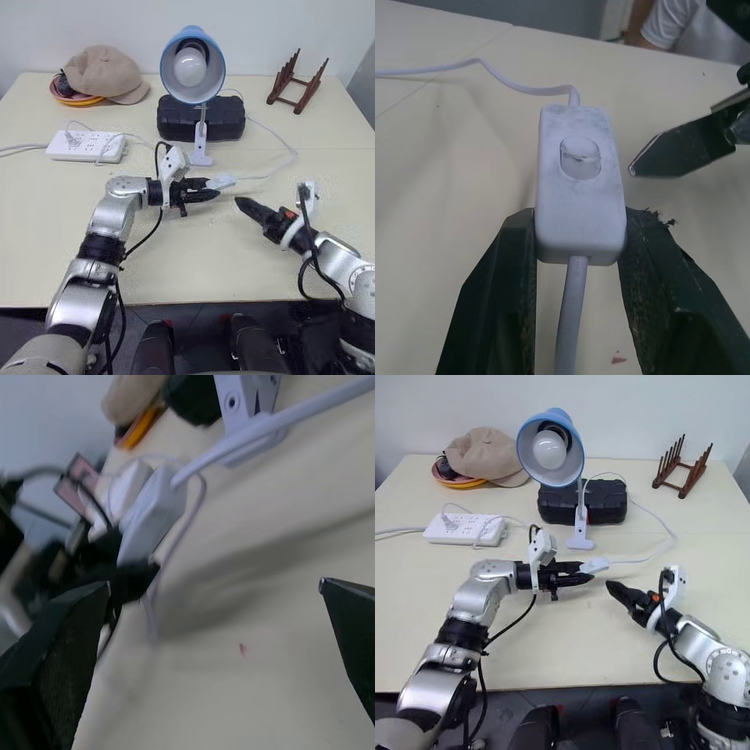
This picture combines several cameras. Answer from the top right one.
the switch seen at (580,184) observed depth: 9 centimetres
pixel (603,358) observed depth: 14 centimetres
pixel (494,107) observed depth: 30 centimetres
